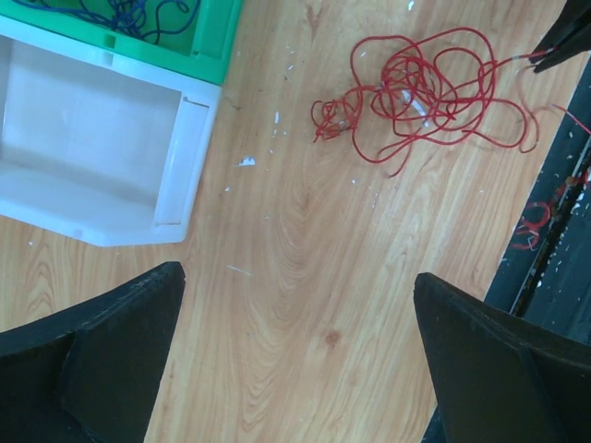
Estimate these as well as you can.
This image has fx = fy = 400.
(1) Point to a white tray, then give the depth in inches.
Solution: x=187, y=157, 11 in
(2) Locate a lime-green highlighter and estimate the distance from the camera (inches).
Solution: not visible
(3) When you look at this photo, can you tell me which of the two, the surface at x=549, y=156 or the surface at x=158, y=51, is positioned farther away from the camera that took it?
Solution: the surface at x=549, y=156
